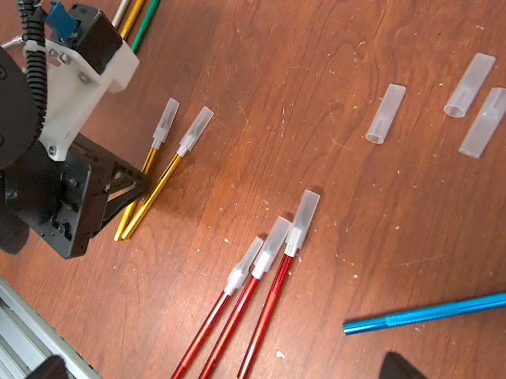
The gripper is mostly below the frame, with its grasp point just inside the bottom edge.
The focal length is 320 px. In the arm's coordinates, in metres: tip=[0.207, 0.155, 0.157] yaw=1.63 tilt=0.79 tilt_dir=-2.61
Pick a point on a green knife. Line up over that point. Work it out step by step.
Green knife: pixel (155, 3)
Spot straight below the gripper: (315, 313)
Gap right in the image ≈ -0.154 m
Gap up in the image ≈ 0.289 m
Image right, in the arm's axes = (cos(yaw), sin(yaw)) = (cos(1.63), sin(1.63)) = (-0.059, 0.998)
Image up, in the arm's axes = (-sin(yaw), cos(yaw)) = (-0.998, -0.059)
Move = gap right * image right + gap up * image up = -0.154 * (-0.059, 0.998) + 0.289 * (-0.998, -0.059) = (-0.279, -0.171) m
New position = tip + move = (0.207, 0.155) + (-0.279, -0.171) = (-0.072, -0.016) m
Length of the move = sqrt((-0.279)^2 + (-0.171)^2) = 0.327 m
Lined up before moving (within 0.02 m)? 0.327 >= 0.02, so no
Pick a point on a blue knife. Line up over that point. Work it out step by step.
Blue knife: pixel (428, 314)
Spot straight below the gripper: (315, 313)
Gap right in the image ≈ 0.067 m
Gap up in the image ≈ 0.004 m
Image right, in the arm's axes = (cos(yaw), sin(yaw)) = (cos(1.63), sin(1.63)) = (-0.059, 0.998)
Image up, in the arm's axes = (-sin(yaw), cos(yaw)) = (-0.998, -0.059)
Move = gap right * image right + gap up * image up = 0.067 * (-0.059, 0.998) + 0.004 * (-0.998, -0.059) = (-0.008, 0.067) m
New position = tip + move = (0.207, 0.155) + (-0.008, 0.067) = (0.199, 0.222) m
Length of the move = sqrt((-0.008)^2 + 0.067^2) = 0.067 m
Lined up before moving (within 0.02 m)? 0.067 >= 0.02, so no
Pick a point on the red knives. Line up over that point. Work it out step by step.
Red knives: pixel (234, 321)
Spot straight below the gripper: (315, 313)
Gap right in the image ≈ -0.061 m
Gap up in the image ≈ -0.008 m
Image right, in the arm's axes = (cos(yaw), sin(yaw)) = (cos(1.63), sin(1.63)) = (-0.059, 0.998)
Image up, in the arm's axes = (-sin(yaw), cos(yaw)) = (-0.998, -0.059)
Move = gap right * image right + gap up * image up = -0.061 * (-0.059, 0.998) + (-0.008) * (-0.998, -0.059) = (0.012, -0.060) m
New position = tip + move = (0.207, 0.155) + (0.012, -0.060) = (0.219, 0.095) m
Length of the move = sqrt(0.012^2 + (-0.060)^2) = 0.061 m
Lined up before moving (within 0.02 m)? 0.061 >= 0.02, so no
